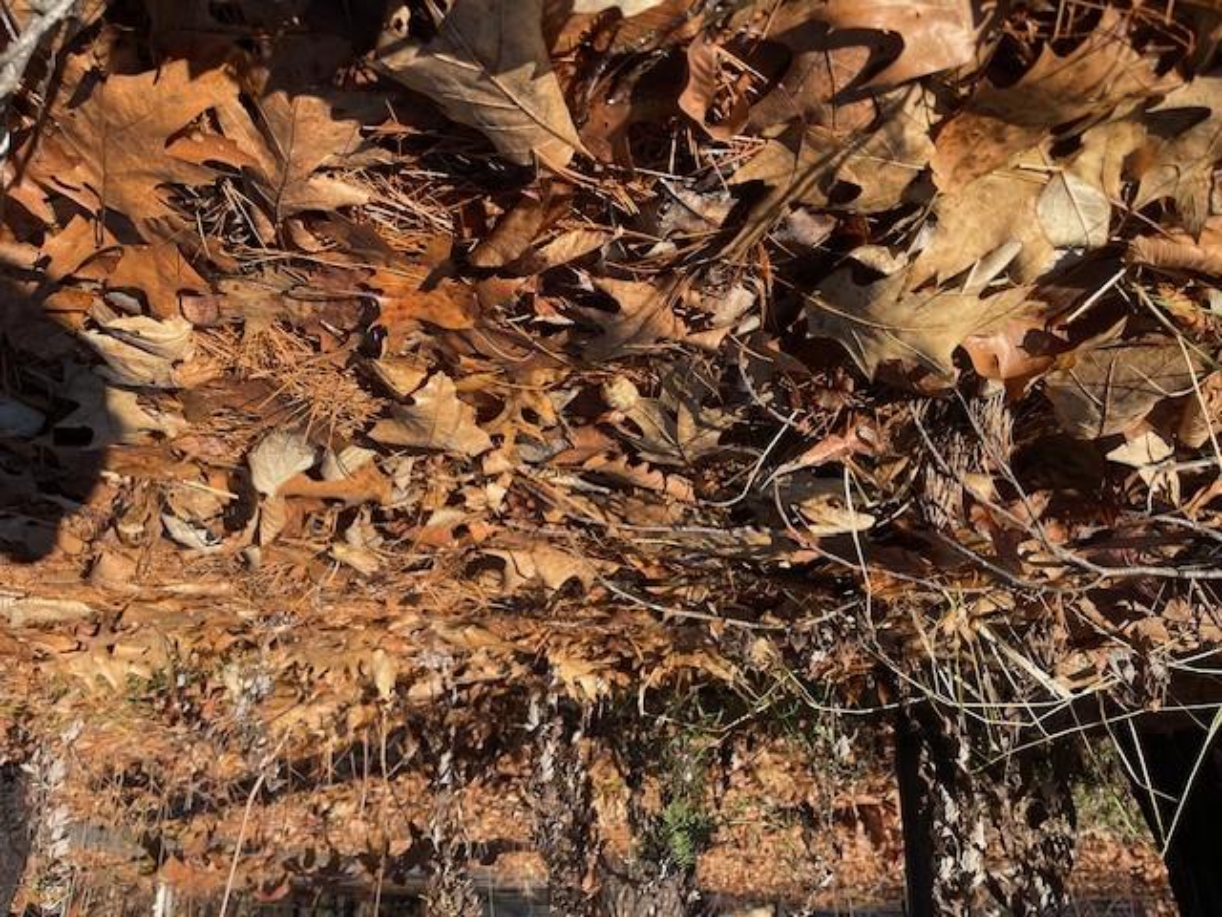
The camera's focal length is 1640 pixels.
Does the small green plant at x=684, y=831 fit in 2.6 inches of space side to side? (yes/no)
No.

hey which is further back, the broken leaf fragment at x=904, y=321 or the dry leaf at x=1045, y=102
broken leaf fragment

